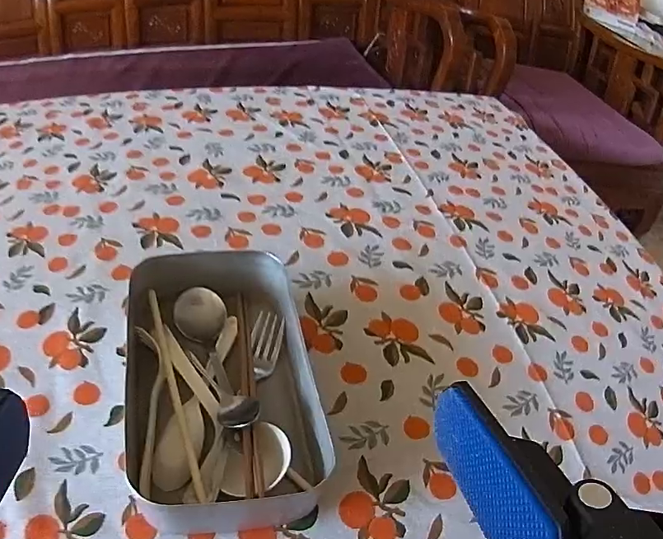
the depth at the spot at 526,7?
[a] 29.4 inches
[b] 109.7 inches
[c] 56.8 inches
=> c
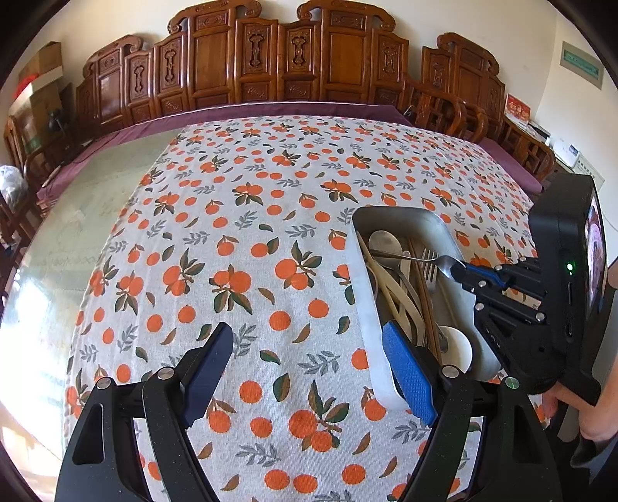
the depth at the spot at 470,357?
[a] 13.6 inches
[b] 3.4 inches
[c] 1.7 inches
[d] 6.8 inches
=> d
